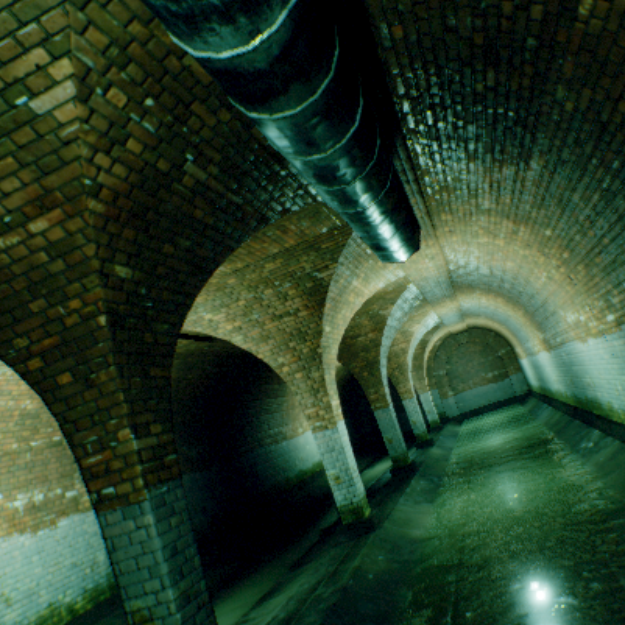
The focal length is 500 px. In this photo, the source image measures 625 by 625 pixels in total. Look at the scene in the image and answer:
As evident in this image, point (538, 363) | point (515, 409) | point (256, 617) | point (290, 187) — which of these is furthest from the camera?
point (515, 409)

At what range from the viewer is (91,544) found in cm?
931

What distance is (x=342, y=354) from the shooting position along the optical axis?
13226mm

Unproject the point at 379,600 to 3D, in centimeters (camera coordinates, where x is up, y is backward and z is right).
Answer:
(-336, -557, 79)

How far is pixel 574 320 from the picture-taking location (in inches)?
349

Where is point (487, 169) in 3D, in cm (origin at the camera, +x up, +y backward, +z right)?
(165, -571, 205)

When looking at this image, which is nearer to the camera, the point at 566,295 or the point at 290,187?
the point at 290,187

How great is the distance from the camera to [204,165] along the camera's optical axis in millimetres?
4104

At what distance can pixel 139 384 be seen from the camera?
4.05 m

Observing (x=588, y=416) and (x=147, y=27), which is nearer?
(x=147, y=27)

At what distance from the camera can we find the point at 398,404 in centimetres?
2796

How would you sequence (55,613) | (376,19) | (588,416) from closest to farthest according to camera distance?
(376,19) → (55,613) → (588,416)

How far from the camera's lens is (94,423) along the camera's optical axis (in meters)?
3.92

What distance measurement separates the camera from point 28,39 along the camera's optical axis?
2.76m

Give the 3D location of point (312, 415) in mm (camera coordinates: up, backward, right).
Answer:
(-1803, -8583, 37)

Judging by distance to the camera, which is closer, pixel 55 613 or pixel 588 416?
pixel 55 613

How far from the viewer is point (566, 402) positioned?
13893 millimetres

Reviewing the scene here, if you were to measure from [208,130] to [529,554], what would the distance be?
603 centimetres

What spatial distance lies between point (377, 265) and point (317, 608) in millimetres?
5573

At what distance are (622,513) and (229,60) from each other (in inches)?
257

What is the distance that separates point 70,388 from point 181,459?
9228 mm

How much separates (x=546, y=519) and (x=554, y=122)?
5652mm

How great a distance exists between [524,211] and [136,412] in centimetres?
542
